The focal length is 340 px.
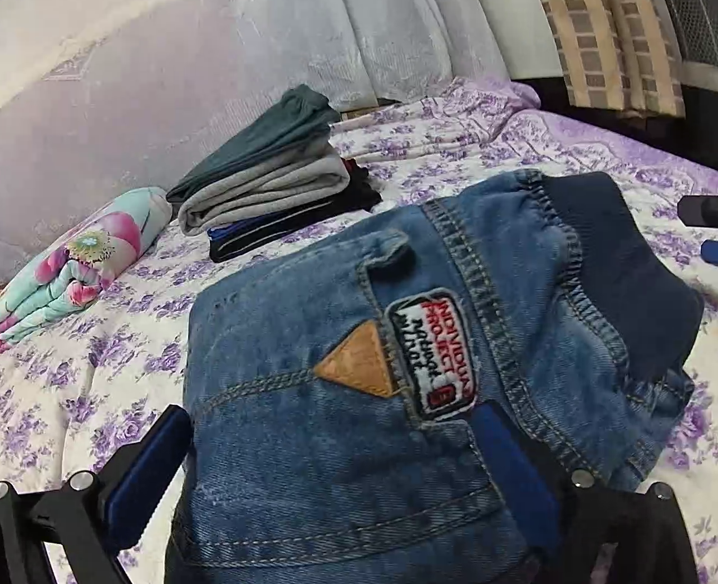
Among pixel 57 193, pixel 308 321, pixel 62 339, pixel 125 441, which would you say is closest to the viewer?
pixel 308 321

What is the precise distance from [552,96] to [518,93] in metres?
0.091

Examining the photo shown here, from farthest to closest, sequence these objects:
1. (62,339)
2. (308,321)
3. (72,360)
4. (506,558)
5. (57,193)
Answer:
(57,193) > (62,339) > (72,360) > (308,321) > (506,558)

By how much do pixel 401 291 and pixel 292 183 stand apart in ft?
1.173

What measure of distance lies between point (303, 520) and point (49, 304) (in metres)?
0.609

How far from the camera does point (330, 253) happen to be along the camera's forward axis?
0.129 meters

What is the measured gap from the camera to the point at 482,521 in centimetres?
7.2

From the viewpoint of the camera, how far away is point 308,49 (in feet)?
2.157

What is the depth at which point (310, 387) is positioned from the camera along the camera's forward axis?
9.7cm

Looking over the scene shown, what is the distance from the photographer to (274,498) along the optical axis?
77mm

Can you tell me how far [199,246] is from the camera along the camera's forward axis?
1.675 ft

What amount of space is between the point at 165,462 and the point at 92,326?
14.42 inches

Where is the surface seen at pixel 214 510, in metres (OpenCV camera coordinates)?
(-0.039, 0.060, 0.074)

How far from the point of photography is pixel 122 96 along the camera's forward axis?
60.0 cm

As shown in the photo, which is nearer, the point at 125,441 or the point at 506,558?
the point at 506,558

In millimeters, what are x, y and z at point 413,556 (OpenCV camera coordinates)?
(15, 66, 67)

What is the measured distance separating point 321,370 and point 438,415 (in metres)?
0.037

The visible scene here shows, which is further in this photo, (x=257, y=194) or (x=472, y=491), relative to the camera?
(x=257, y=194)

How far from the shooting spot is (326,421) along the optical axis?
0.091 meters

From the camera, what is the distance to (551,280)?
10.9 cm

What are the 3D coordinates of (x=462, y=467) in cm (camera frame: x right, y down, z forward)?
(3.0, 4.8, 8.4)

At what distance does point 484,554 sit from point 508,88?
2.987 feet

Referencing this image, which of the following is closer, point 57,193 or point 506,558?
point 506,558
